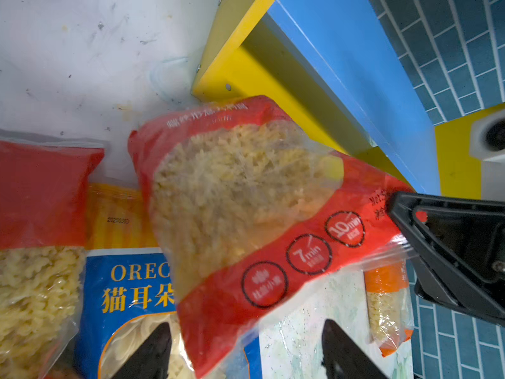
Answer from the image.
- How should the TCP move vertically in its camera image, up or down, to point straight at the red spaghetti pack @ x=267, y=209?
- Up
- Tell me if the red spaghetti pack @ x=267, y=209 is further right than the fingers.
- Yep
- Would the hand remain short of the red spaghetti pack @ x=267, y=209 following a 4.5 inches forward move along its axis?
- Nope
